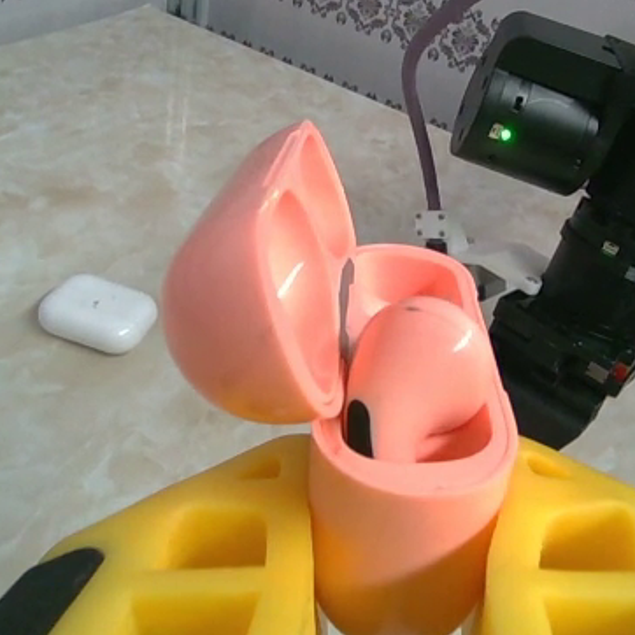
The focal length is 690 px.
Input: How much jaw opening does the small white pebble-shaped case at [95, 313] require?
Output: Roughly 39mm.
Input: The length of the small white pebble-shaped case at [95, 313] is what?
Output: I make the small white pebble-shaped case at [95, 313] about 60mm.
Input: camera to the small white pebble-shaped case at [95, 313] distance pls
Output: The depth is 381mm.
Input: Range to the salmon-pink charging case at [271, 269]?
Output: Depth: 61mm.
